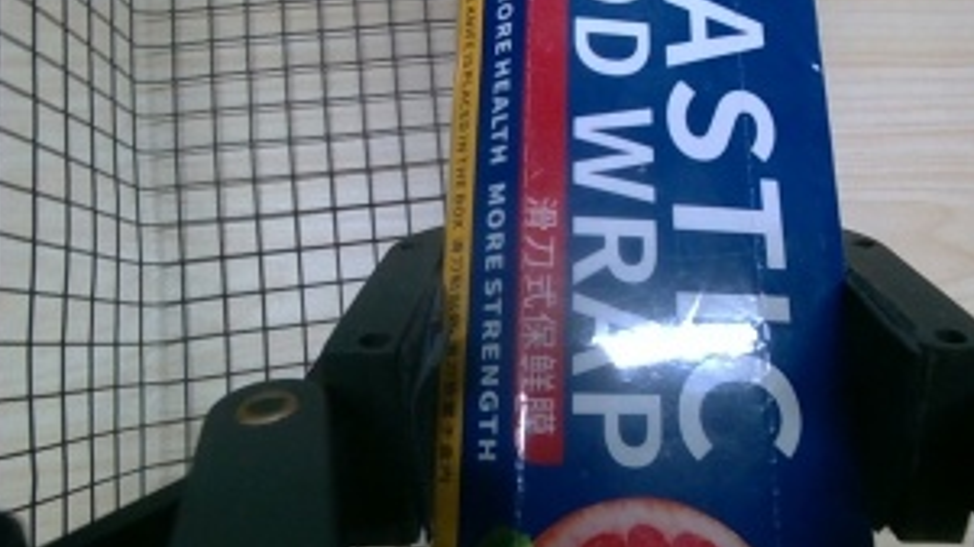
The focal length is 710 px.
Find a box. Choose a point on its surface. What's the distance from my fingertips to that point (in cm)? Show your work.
Where the fingertips would meet: at (623, 280), depth ≈ 11.4 cm
Box: at (645, 496), depth ≈ 7.7 cm
Ahead = object depth - fingertip depth = 7.7 - 11.4 = -3.7 cm
Right of the fingertips ≈ -0.1 cm
Down from the fingertips ≈ 2.1 cm
Total distance = √(ahead² + right² + down²) = √((-3.7)² + (-0.1)² + 2.1²) = 4.3 cm
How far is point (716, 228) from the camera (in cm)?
8.8
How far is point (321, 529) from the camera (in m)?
0.054
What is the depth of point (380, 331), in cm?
7.4
